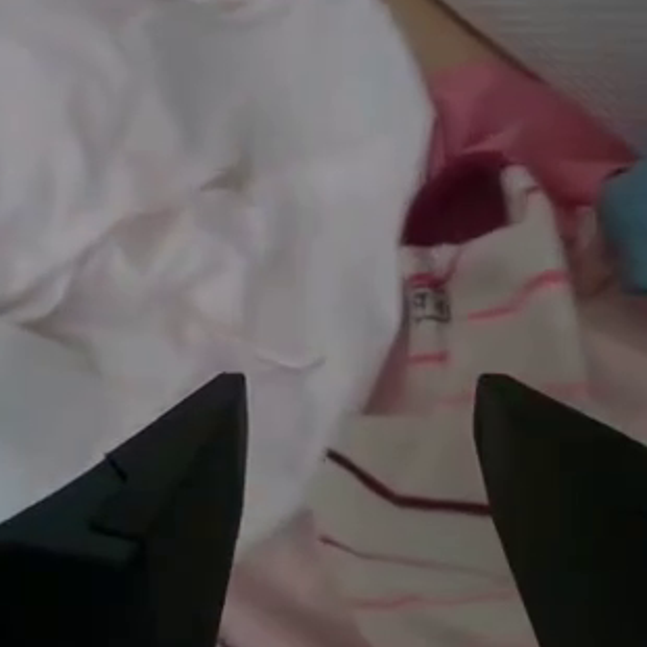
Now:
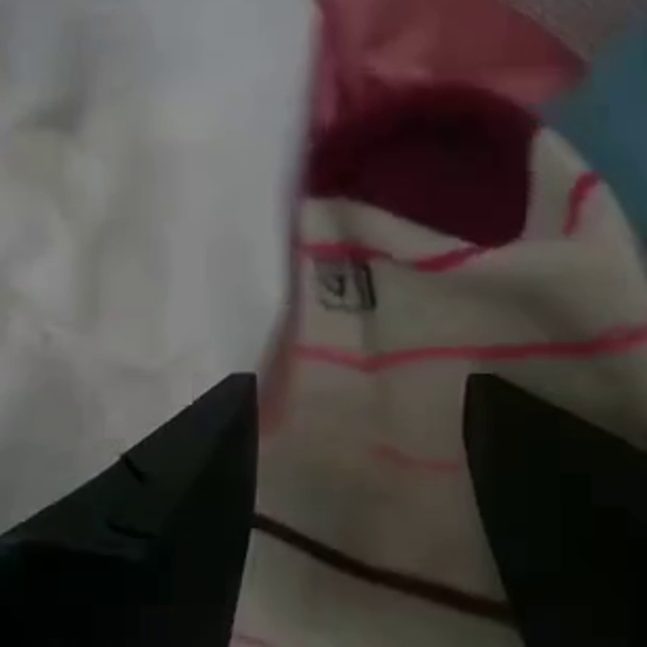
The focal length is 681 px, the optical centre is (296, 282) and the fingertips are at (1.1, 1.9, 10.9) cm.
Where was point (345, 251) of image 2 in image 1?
[427, 280]
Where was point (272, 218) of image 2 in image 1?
[391, 258]
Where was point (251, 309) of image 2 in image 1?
[370, 327]
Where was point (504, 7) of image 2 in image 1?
[577, 114]
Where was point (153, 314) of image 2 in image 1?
[297, 326]
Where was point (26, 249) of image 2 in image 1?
[206, 275]
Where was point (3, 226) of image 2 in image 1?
[192, 257]
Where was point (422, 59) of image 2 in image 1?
[511, 150]
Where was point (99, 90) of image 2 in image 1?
[261, 161]
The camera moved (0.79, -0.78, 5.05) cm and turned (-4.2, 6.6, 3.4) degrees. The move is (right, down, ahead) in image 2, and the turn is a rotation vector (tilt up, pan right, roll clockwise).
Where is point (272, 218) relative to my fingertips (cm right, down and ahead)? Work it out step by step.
Same point in image 1: (391, 258)
Lens distortion: small
Without the rotation = (391, 258) rotated by (4.2, -6.6, -3.4) degrees = (309, 205)
Shift in x = 309 − 272 = 37 px
Pixels from centre = 309 − 296 = 13 px
Depth = (focal length × move right − pixels from centre × move ahead) / shift = (681 × 0.79 − 13 × 5.05) / 37 = (537.99 − 65.65) / 37 = 472.34 / 37 = 12.8 cm
Right of the camera = (x − centre x) × depth / focal length = (272 − 296) × 12.8 / 681 = -0.5 cm
Down from the camera = (y − centre y) × depth / focal length = (218 − 282) × 12.8 / 681 = -1.2 cm
Offset = (right, down, depth) − fingertips = (-0.5, -1.2, 12.8) − (1.1, 1.9, 10.9) = (-1.6, -3.1, 1.9) cm
Between the fingers? no
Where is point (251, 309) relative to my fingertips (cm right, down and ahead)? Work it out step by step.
Same point in image 1: (370, 327)
Lens distortion: small
Without the rotation = (370, 327) rotated by (4.2, -6.6, -3.4) degrees = (292, 275)
Shift in x = 292 − 251 = 41 px
Pixels from centre = 292 − 296 = -4 px
Depth = (focal length × move right − pixels from centre × move ahead) / shift = (681 × 0.79 − (-4) × 5.05) / 41 = (537.99 − (-20.2)) / 41 = 558.19 / 41 = 13.6 cm
Right of the camera = (x − centre x) × depth / focal length = (251 − 296) × 13.6 / 681 = -0.9 cm
Down from the camera = (y − centre y) × depth / focal length = (309 − 282) × 13.6 / 681 = 0.5 cm
Offset = (right, down, depth) − fingertips = (-0.9, 0.5, 13.6) − (1.1, 1.9, 10.9) = (-2.0, -1.4, 2.7) cm
Between the fingers? no
